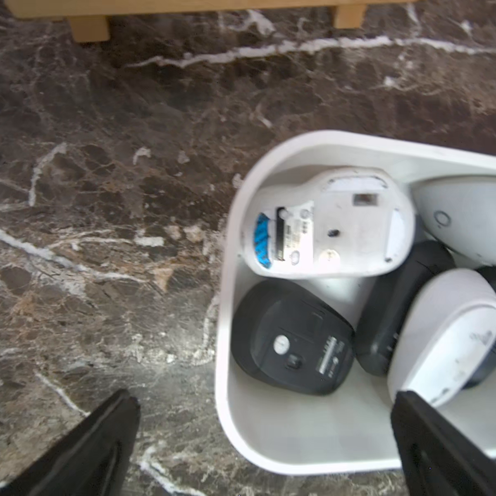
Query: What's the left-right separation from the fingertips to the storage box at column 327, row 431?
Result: right 3.6 centimetres
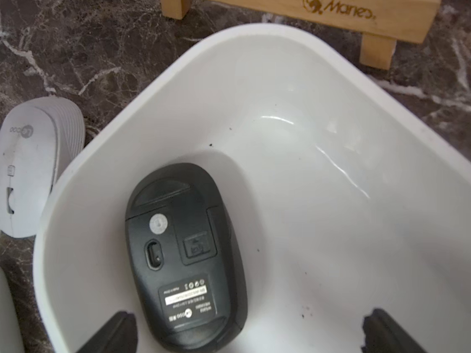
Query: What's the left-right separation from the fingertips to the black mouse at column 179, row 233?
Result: left 3.6 centimetres
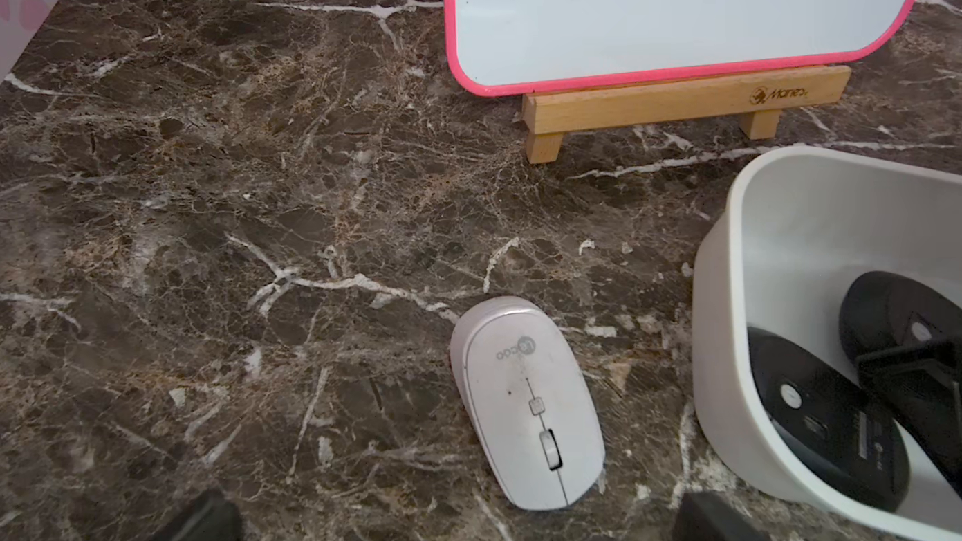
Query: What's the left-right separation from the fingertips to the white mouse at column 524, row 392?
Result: right 3.2 centimetres
